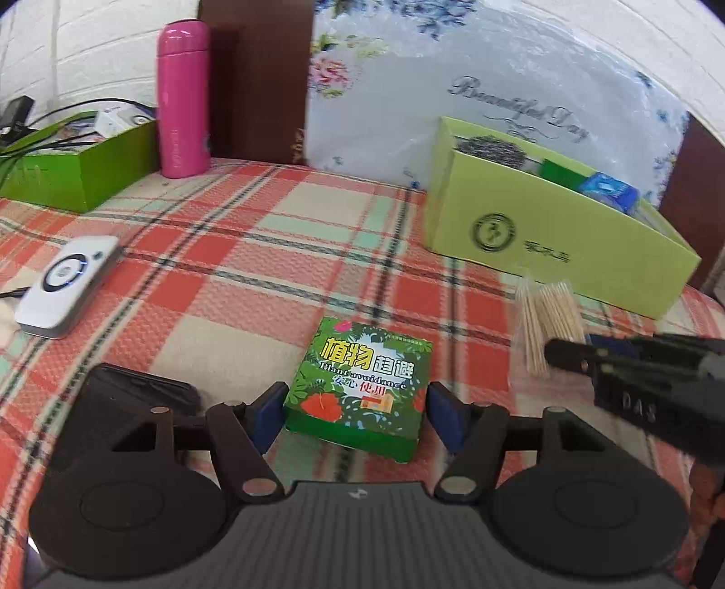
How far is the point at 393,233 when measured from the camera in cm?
28.1

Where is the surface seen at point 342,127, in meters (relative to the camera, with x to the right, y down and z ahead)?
(-0.017, -0.208, 0.350)

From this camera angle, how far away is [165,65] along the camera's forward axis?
0.25 m

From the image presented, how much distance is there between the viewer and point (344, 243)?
10.20 inches

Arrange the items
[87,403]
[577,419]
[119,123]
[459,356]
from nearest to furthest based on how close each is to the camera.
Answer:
[577,419] → [87,403] → [459,356] → [119,123]

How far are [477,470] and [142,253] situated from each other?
259mm

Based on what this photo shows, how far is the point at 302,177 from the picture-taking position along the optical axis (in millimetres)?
349

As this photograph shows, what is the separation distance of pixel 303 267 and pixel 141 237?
5.71 inches

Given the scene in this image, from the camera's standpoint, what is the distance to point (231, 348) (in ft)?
0.58

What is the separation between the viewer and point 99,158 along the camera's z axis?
245 millimetres

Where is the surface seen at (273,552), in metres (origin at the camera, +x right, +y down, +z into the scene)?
(-0.014, 0.039, 0.042)

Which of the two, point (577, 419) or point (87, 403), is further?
point (87, 403)

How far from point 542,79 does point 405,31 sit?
0.16 m

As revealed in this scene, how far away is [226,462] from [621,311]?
346 millimetres

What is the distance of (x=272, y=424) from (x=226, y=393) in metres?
0.05

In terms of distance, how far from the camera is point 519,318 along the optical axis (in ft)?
0.73

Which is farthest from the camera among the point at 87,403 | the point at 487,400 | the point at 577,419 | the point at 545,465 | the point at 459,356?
the point at 459,356

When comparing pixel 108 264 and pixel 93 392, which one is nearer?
pixel 93 392

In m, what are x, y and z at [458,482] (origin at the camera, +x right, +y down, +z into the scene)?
(0.021, 0.036, 0.061)

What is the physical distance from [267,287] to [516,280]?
0.649ft

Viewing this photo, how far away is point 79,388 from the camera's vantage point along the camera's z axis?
0.424 feet

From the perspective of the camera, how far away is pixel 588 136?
0.951 ft

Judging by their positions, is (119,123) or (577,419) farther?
(119,123)
